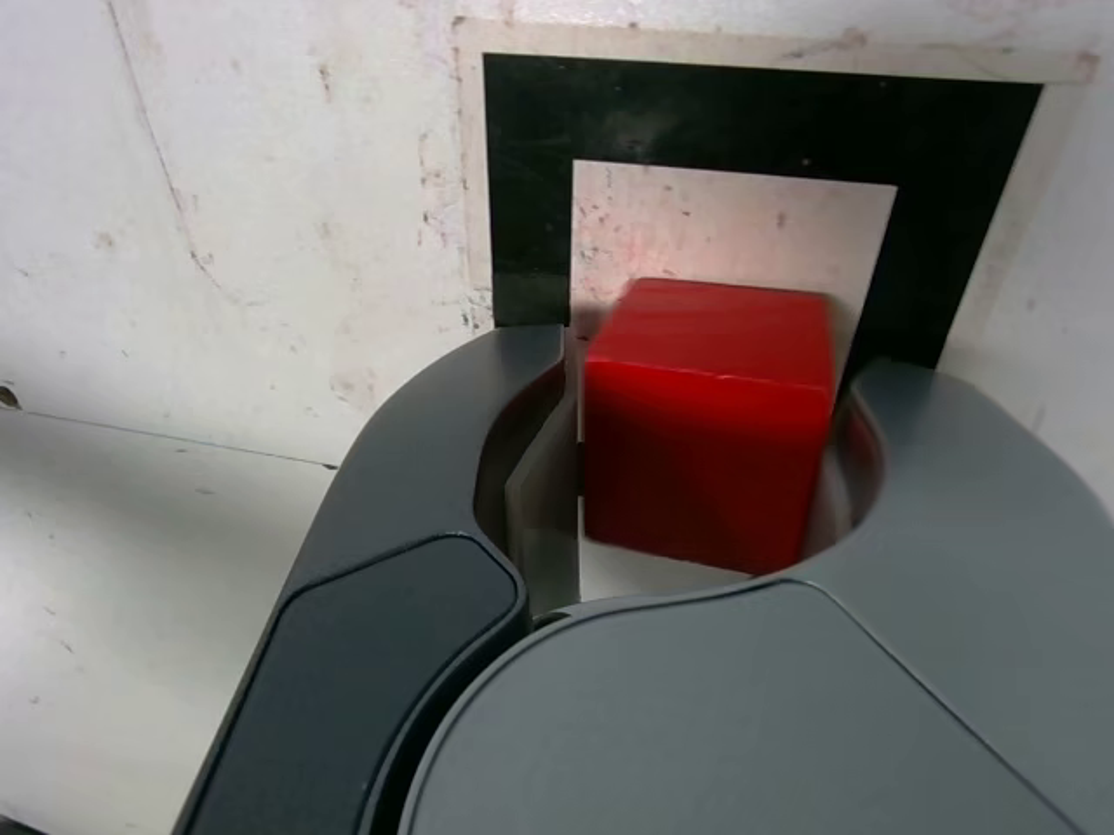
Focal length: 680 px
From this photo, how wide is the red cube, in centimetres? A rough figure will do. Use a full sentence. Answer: The real width of the red cube is roughly 4 cm.
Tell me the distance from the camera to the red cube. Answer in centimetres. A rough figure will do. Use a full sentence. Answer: The z-distance from the camera to the red cube is 11 cm.
